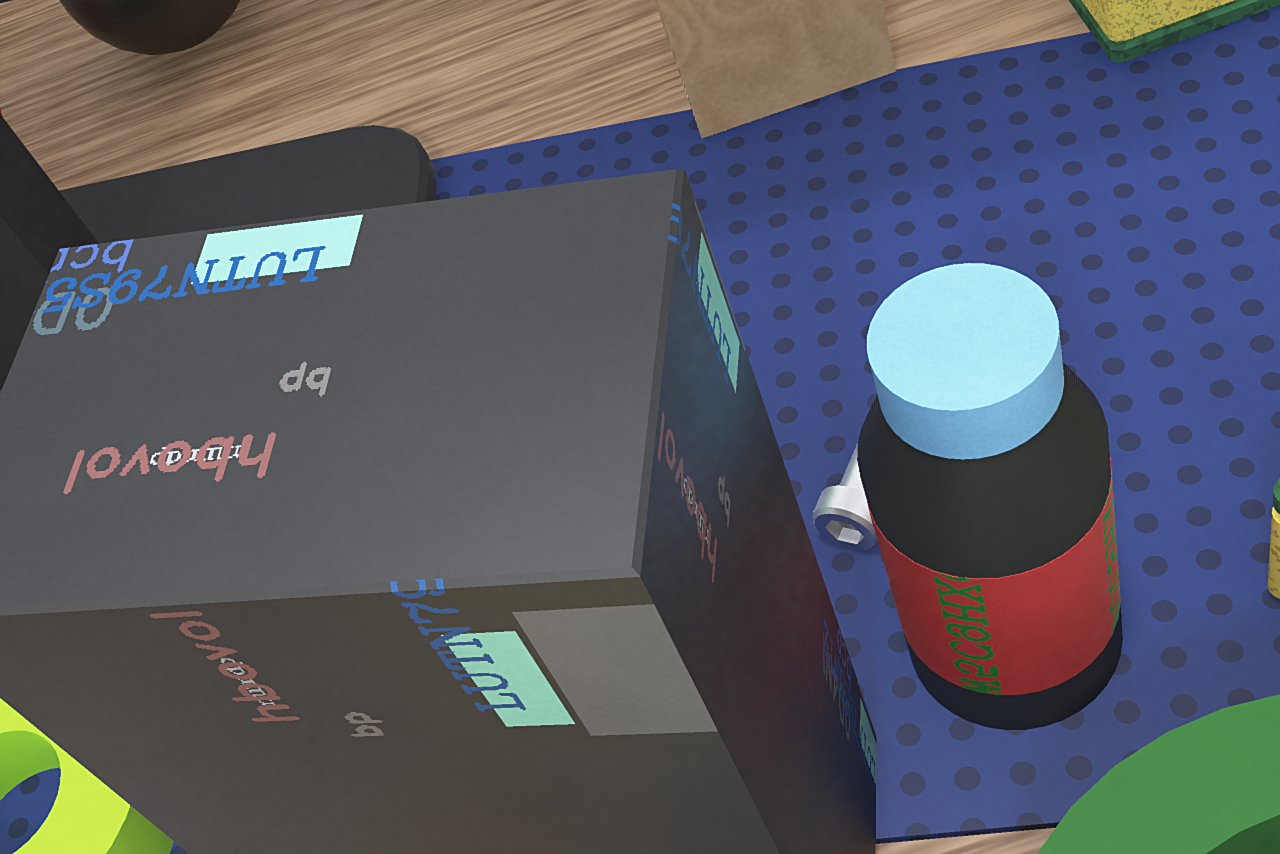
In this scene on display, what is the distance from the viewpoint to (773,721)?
22.8cm

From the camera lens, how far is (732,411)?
21.9 centimetres

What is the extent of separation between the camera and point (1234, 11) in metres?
0.41

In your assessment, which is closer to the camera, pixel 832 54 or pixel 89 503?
pixel 89 503

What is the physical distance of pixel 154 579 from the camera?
0.605ft

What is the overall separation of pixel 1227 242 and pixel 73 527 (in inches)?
10.98

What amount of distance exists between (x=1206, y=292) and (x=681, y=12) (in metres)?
0.15

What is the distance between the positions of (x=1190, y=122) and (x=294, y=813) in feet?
0.93

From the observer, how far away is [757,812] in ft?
0.70

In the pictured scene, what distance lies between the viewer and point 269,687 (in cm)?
19.7

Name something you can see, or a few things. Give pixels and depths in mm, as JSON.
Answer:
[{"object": "bottle", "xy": [991, 498], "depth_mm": 263}]

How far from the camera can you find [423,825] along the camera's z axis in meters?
0.23

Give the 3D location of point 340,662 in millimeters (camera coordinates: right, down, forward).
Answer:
(-35, 27, 190)

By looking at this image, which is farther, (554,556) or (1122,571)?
(1122,571)

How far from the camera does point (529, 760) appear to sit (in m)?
0.21

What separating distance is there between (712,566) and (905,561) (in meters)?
0.09

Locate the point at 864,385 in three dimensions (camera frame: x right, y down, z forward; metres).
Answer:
(0.052, -0.010, 0.379)

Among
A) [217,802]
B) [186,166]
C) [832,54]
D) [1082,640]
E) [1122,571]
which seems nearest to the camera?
[217,802]
